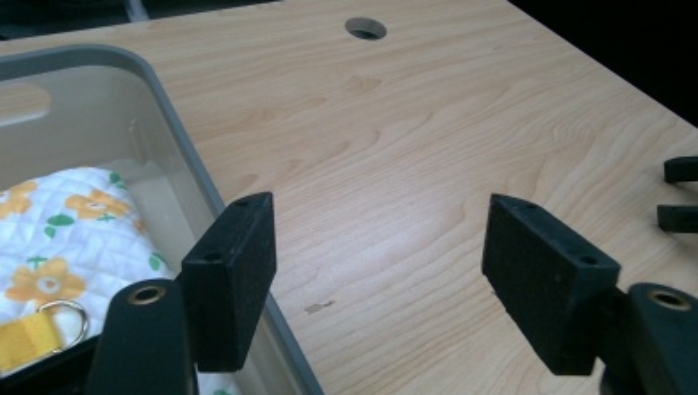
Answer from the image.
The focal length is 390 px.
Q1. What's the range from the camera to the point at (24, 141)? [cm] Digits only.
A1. 23.0

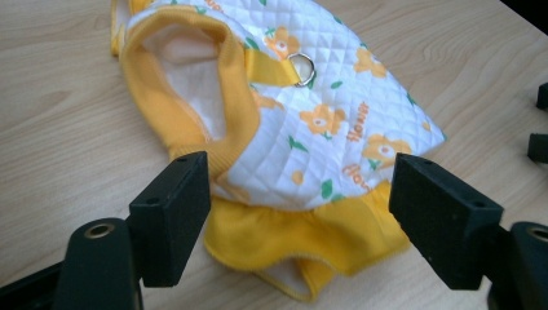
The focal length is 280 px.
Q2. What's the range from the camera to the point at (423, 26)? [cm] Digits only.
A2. 28.4

